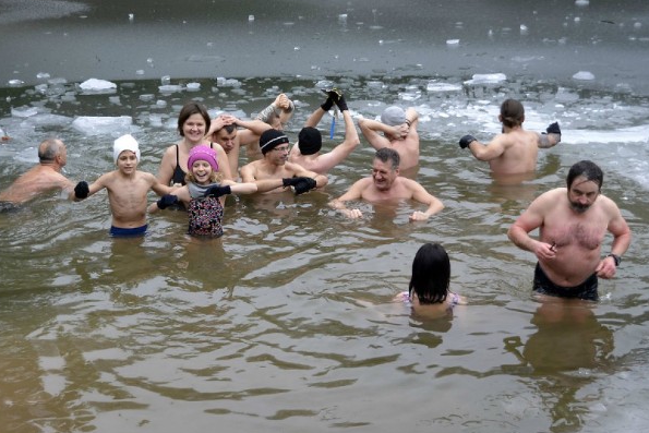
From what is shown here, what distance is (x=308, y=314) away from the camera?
279 inches

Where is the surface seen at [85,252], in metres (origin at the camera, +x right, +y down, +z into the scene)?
(-1.97, 0.30, 8.11)

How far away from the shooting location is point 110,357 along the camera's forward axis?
637 cm

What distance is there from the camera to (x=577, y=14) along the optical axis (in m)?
15.6

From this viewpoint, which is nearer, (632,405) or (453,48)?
(632,405)

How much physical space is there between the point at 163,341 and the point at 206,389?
736 mm

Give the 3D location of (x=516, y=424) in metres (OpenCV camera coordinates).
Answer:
(1.08, 1.17, 5.68)

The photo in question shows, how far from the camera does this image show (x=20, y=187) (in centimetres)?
898

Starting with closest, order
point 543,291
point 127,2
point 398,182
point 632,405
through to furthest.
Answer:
point 632,405 < point 543,291 < point 398,182 < point 127,2

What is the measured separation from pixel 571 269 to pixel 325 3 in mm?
10578

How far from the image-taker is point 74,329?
6730mm

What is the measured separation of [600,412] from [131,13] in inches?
481

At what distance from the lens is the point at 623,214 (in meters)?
8.83

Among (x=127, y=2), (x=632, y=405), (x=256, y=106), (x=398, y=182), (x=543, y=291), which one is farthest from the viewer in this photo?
(x=127, y=2)

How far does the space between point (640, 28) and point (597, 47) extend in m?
1.27

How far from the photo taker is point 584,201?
6.66 m

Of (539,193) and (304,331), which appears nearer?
(304,331)

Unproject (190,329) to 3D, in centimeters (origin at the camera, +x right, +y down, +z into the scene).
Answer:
(-92, 78, 678)

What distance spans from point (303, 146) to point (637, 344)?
3.96m

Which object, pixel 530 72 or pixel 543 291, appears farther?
pixel 530 72

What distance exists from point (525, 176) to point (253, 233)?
9.52 feet

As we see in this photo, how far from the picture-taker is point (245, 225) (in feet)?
29.0

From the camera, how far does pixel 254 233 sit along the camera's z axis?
864 cm
